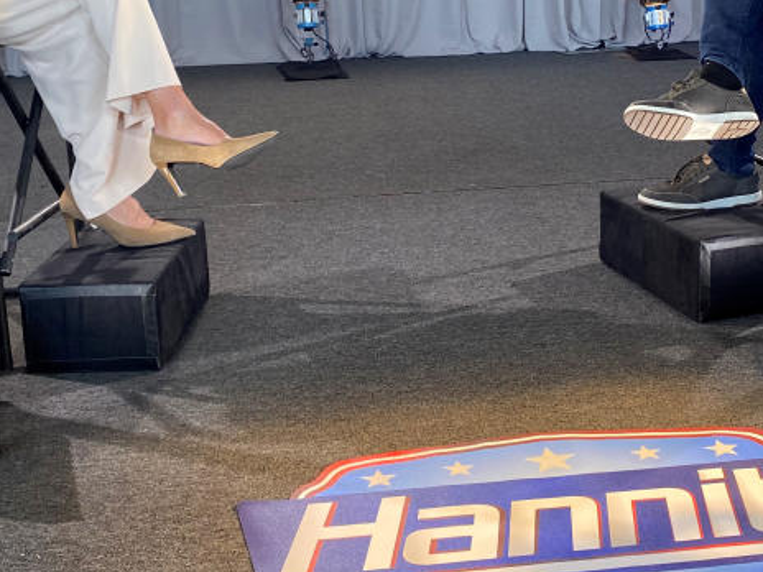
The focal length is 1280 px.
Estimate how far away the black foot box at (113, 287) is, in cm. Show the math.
Edges: (16, 295), (209, 295)
Physical size ≈ 32.9 cm
Apparent size = 209 - 16 = 193 px
Distance = focal length × physical size / apparent size = 1280 × 32.9 / 193 = 218.2 cm
